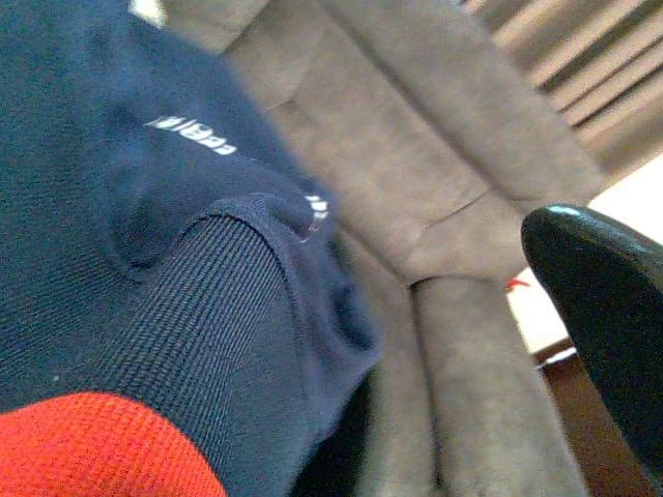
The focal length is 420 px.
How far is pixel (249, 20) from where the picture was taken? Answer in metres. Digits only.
0.775
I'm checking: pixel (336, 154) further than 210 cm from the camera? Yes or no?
no
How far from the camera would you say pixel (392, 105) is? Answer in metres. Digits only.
0.857
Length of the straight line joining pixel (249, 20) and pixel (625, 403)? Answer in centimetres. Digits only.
85.3
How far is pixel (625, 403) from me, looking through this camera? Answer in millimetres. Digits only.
76
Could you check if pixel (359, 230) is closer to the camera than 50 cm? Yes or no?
no
